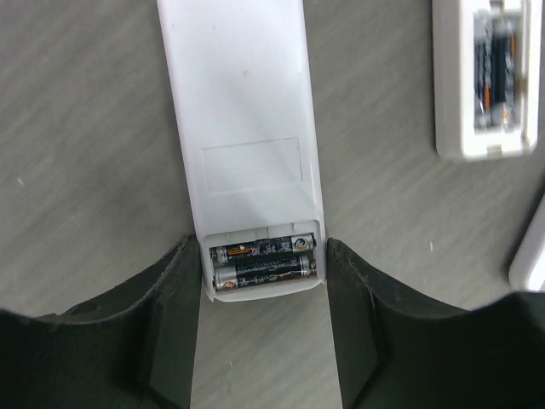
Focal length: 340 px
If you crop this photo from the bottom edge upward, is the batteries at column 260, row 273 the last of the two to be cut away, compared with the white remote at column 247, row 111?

No.

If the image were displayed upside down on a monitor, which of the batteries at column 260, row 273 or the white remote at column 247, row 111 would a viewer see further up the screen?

The batteries.

